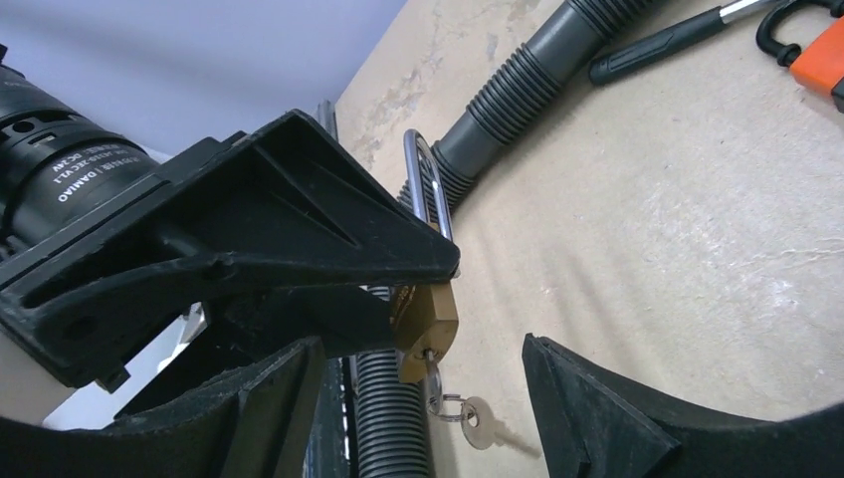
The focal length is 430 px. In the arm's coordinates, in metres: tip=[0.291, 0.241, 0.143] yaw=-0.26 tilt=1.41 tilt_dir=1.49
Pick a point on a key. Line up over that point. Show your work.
Key: pixel (485, 430)
Where the gripper would land: (613, 409)
Error right in the image ≈ -0.088 m
Error up in the image ≈ 0.004 m
Image right, in the arm's axes = (cos(yaw), sin(yaw)) = (cos(-0.26), sin(-0.26)) = (0.966, -0.257)
Image up, in the arm's axes = (-sin(yaw), cos(yaw)) = (0.257, 0.966)
Move = error right * image right + error up * image up = -0.088 * (0.966, -0.257) + 0.004 * (0.257, 0.966) = (-0.084, 0.026) m
Goal = tip + move = (0.291, 0.241) + (-0.084, 0.026) = (0.207, 0.267) m
Length of the move = sqrt((-0.084)^2 + 0.026^2) = 0.088 m
Already lined up (within 0.02 m)? 0.088 >= 0.02, so no
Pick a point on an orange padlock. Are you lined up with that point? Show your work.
Orange padlock: pixel (813, 64)
Where the gripper would land: (613, 409)
Error right in the image ≈ 0.139 m
Error up in the image ≈ 0.117 m
Image right, in the arm's axes = (cos(yaw), sin(yaw)) = (cos(-0.26), sin(-0.26)) = (0.966, -0.257)
Image up, in the arm's axes = (-sin(yaw), cos(yaw)) = (0.257, 0.966)
Move = error right * image right + error up * image up = 0.139 * (0.966, -0.257) + 0.117 * (0.257, 0.966) = (0.164, 0.077) m
Goal = tip + move = (0.291, 0.241) + (0.164, 0.077) = (0.455, 0.318) m
Length of the move = sqrt(0.164^2 + 0.077^2) = 0.181 m
Lined up (within 0.02 m)? 0.181 >= 0.02, so no
